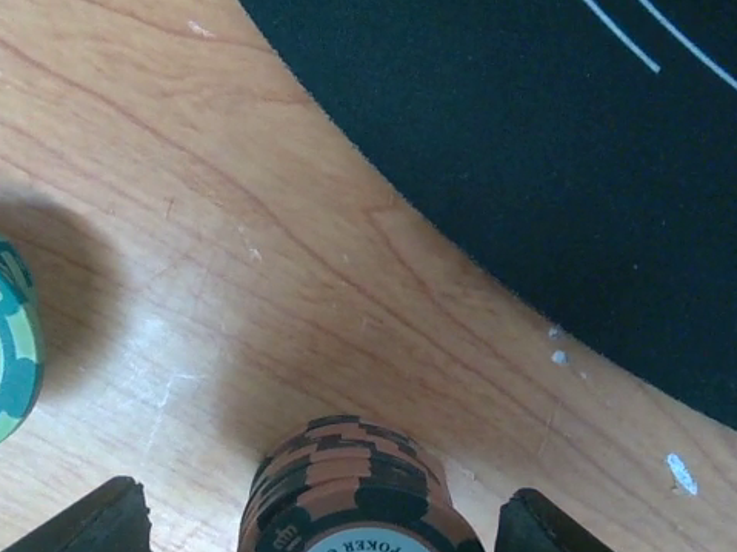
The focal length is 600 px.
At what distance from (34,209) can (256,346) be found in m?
0.05

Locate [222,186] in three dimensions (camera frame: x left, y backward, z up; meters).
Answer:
(0.028, -0.114, 0.017)

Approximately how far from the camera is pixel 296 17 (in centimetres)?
10.9

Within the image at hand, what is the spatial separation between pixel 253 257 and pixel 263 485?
0.139 ft

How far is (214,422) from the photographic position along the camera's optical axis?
0.391 feet

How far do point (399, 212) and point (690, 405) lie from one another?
0.222ft

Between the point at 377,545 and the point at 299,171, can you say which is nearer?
the point at 377,545

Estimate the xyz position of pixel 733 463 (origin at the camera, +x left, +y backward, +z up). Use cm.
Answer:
(-7.3, -12.3, -3.8)

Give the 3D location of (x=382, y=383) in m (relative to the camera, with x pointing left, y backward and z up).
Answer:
(-0.003, -0.119, -0.021)

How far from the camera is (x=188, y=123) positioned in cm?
11.2

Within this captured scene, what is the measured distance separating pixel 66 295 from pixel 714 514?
138mm

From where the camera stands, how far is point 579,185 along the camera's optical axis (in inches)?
4.47

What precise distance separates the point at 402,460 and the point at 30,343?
6.6 centimetres

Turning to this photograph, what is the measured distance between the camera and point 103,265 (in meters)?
0.12

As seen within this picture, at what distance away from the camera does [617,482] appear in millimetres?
123

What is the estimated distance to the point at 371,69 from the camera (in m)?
0.11

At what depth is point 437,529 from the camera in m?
0.09

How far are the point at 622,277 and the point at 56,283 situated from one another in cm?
10.9

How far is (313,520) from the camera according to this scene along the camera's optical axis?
0.09m

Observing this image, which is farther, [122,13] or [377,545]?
[122,13]

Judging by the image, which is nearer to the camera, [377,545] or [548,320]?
[377,545]
